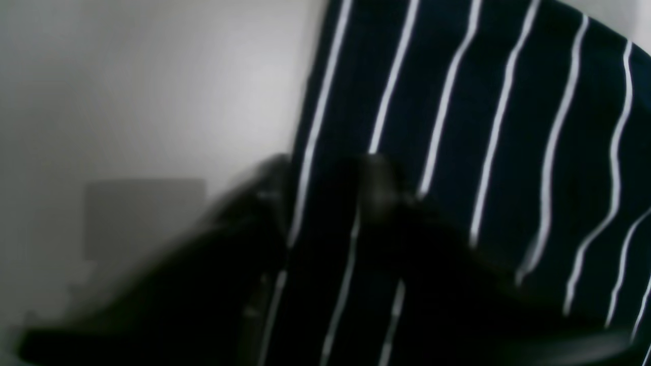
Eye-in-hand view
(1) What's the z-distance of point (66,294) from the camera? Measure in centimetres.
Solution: Depth: 10.8 centimetres.
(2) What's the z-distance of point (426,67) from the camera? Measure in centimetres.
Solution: Depth: 11.6 centimetres.
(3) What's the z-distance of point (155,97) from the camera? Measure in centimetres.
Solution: Depth: 10.8 centimetres.
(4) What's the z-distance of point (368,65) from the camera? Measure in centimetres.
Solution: Depth: 11.0 centimetres.
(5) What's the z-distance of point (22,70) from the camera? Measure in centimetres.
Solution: Depth: 10.6 centimetres.
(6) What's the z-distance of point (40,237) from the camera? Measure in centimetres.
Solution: Depth: 10.7 centimetres.
